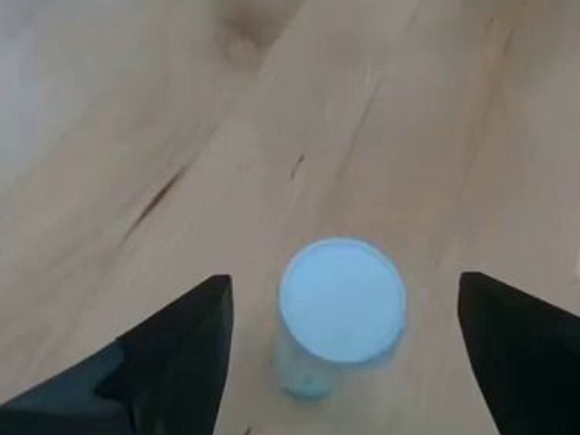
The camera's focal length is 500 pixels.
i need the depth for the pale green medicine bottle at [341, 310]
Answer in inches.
3.9 in
